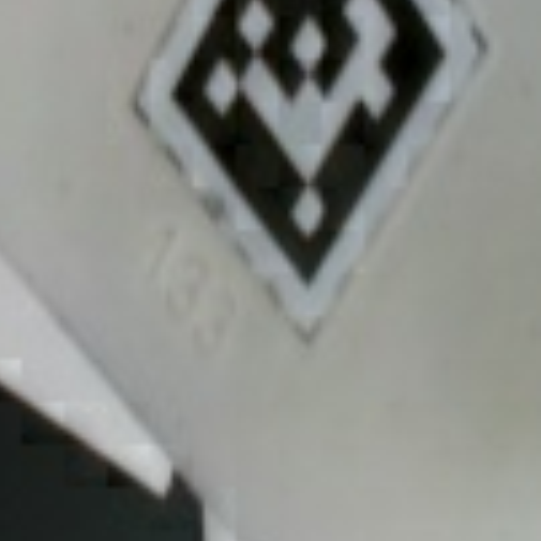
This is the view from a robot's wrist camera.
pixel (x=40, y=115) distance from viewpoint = 8.4 cm
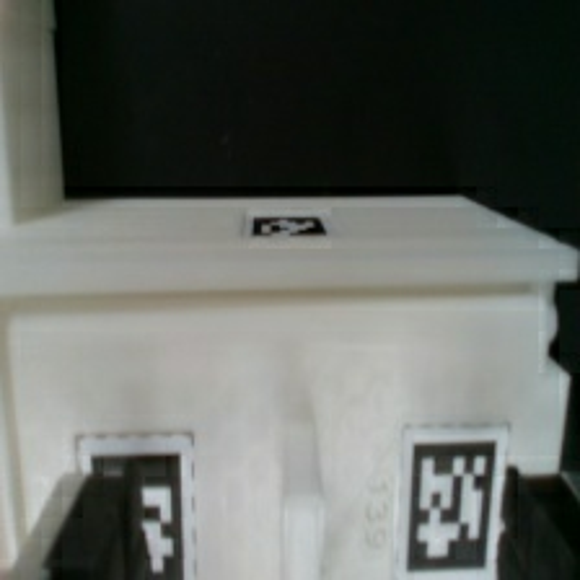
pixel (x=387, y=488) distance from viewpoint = 9.6 cm
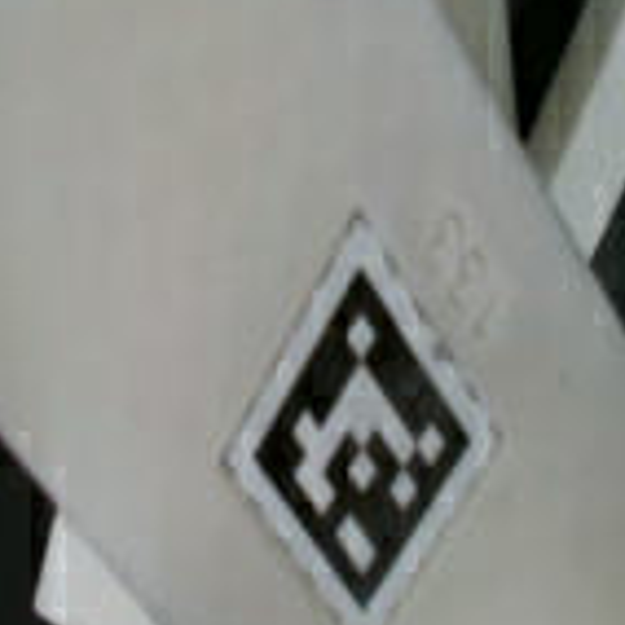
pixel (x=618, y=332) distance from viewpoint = 8.4 cm
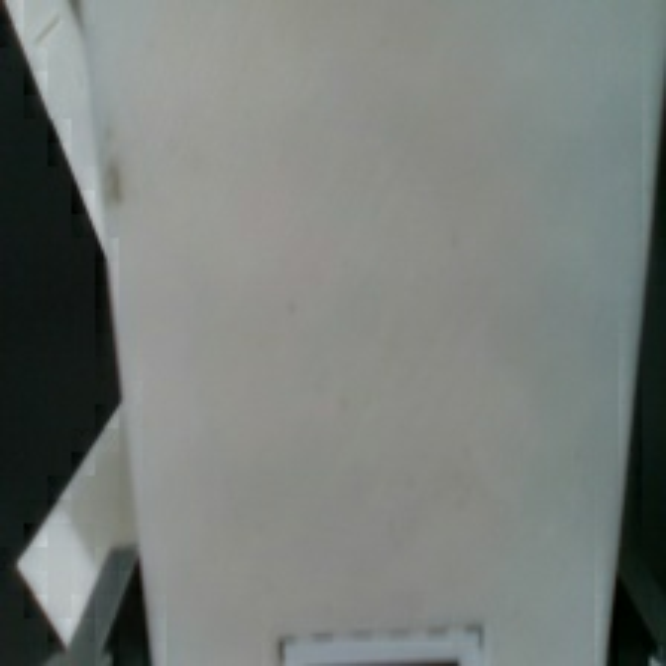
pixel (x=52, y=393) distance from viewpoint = 23.0 cm
